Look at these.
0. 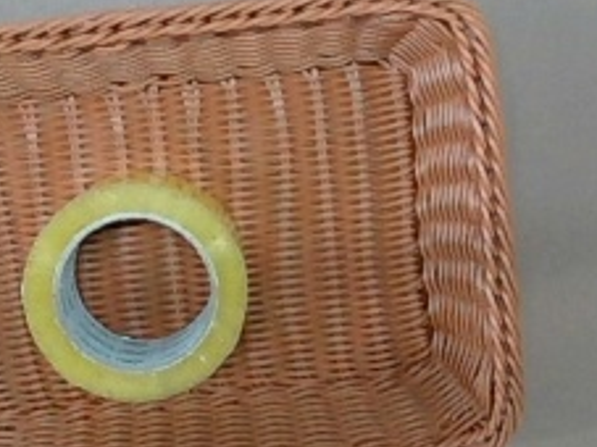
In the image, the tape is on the left.
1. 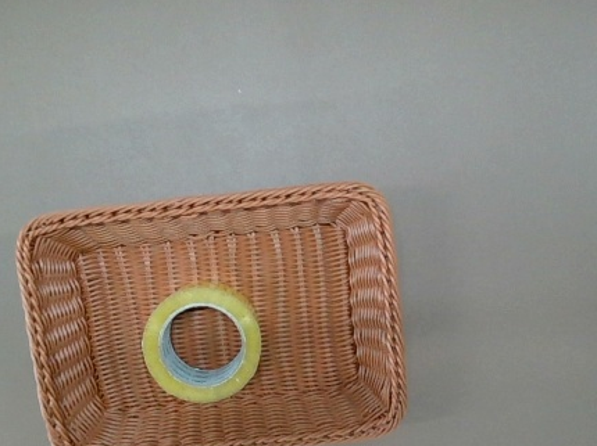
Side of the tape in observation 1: left.
